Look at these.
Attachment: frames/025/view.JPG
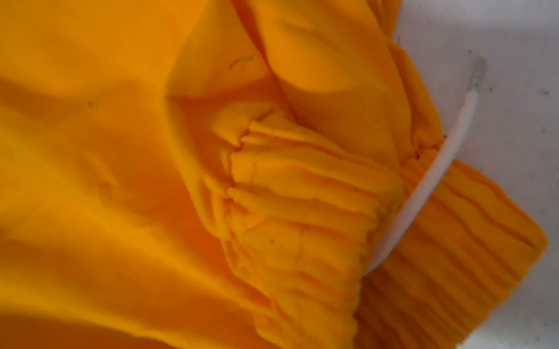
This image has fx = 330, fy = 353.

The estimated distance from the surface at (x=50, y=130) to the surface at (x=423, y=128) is 5.5 inches.
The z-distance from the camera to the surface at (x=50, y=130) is 5.6 inches.
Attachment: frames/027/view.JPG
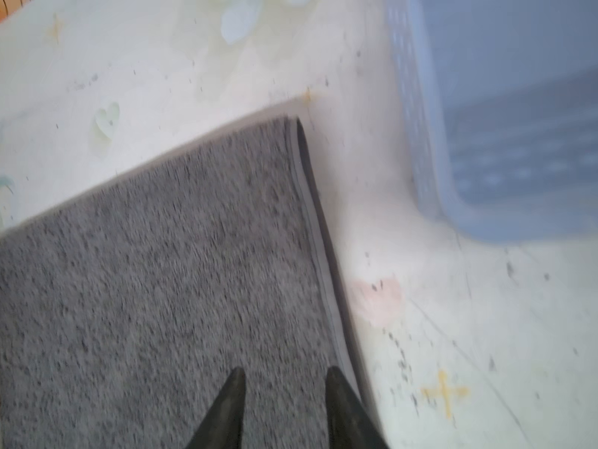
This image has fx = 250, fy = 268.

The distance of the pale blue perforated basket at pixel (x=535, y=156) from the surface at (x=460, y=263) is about 2.7 inches.
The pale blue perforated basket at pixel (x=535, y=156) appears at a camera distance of 6.1 inches.
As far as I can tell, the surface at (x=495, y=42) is 6.4 inches from the camera.
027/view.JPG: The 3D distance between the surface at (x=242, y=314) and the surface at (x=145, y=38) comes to 10.2 inches.
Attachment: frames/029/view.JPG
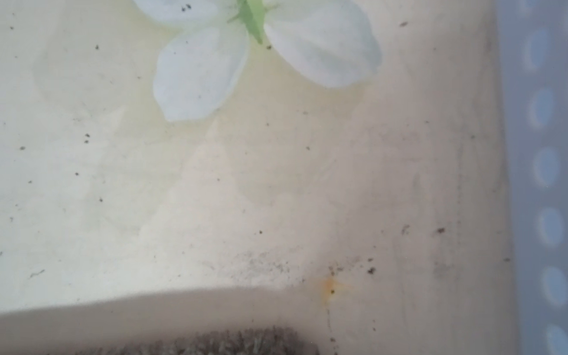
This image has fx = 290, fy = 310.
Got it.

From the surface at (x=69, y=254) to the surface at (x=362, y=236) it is 4.7 inches.
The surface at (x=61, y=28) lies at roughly 5.4 inches from the camera.
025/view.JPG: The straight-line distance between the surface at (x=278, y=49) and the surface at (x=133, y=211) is 2.9 inches.
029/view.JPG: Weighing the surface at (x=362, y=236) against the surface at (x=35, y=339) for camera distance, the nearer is the surface at (x=362, y=236).
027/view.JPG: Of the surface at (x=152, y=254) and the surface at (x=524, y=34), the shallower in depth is the surface at (x=524, y=34).
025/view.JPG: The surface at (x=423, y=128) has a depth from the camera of 4.1 inches.
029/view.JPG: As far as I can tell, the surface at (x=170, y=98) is 4.8 inches from the camera.
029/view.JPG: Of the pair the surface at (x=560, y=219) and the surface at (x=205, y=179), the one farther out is the surface at (x=205, y=179).
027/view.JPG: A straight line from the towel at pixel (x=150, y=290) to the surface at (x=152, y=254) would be 1.2 inches long.
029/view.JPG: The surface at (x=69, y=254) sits 4.9 inches from the camera.
